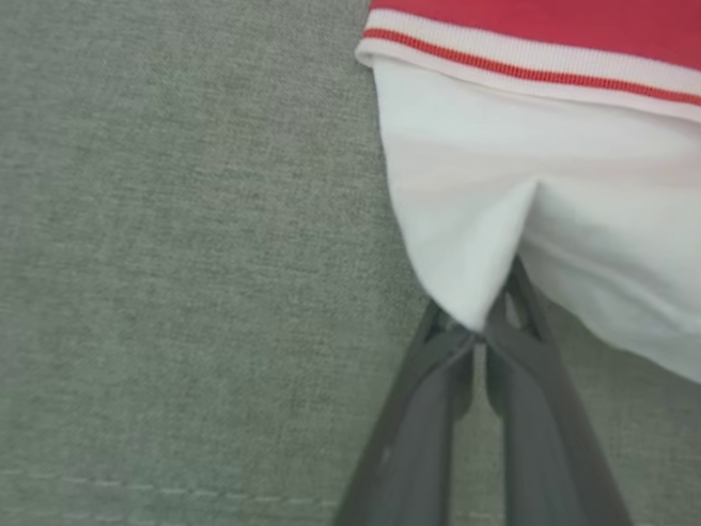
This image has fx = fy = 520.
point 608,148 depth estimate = 12.5 centimetres.
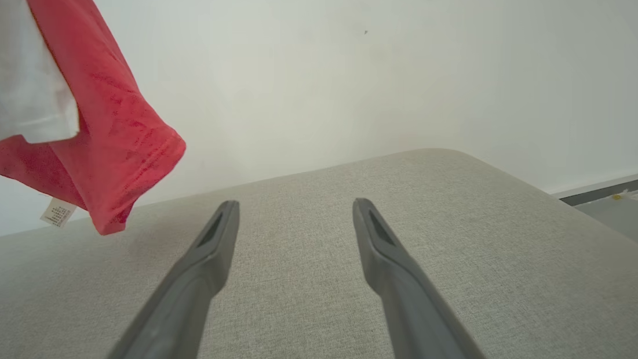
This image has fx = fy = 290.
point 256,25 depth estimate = 54.2 centimetres.
